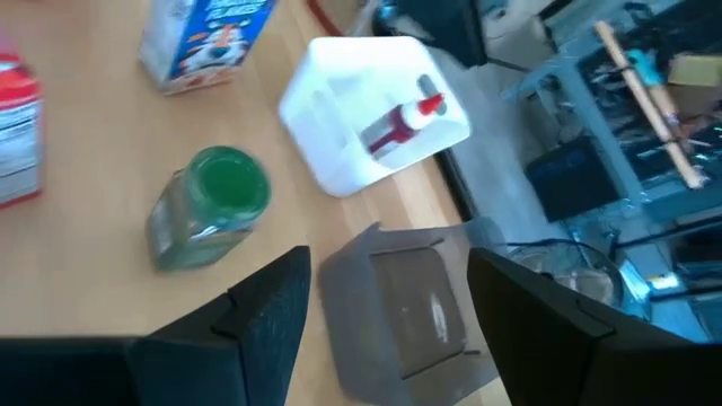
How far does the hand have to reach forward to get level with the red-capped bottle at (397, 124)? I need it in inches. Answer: About 10 inches along the axis.
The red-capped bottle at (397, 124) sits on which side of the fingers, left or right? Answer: Right, I think.
